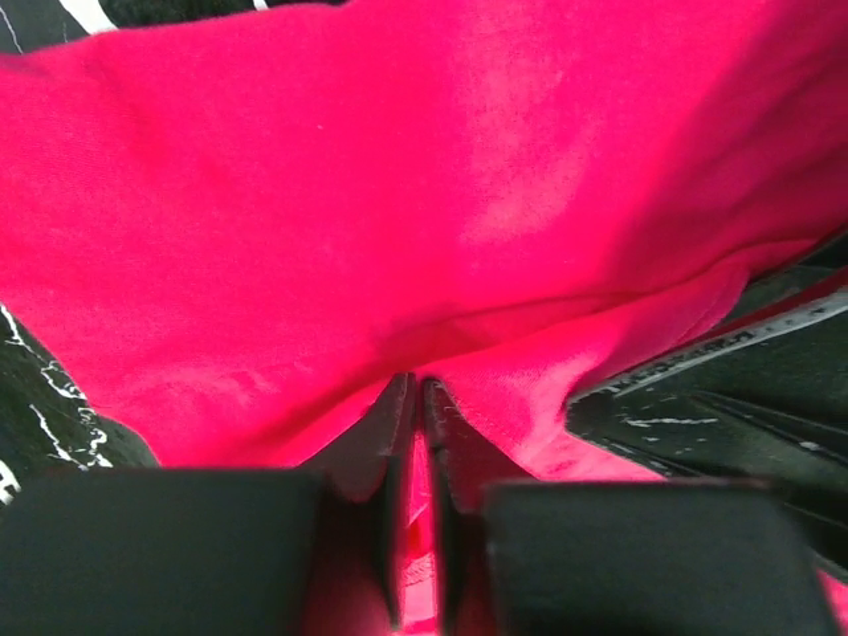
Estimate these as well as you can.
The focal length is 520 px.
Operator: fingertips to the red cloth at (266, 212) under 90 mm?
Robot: yes
